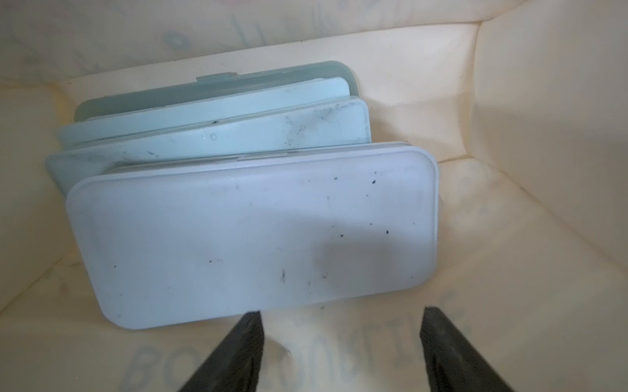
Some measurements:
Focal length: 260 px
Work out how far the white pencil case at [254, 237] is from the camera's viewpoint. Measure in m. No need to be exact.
0.16 meters
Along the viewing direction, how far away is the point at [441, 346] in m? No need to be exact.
0.08 meters
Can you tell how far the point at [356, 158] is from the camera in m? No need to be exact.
0.15 meters
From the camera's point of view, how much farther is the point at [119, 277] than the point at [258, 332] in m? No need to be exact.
0.08 meters
